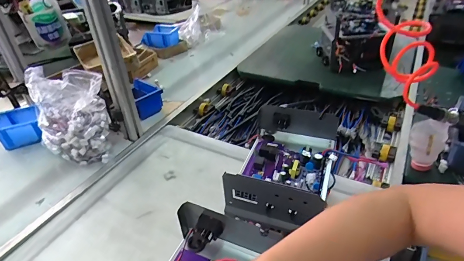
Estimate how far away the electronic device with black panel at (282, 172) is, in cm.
53.9
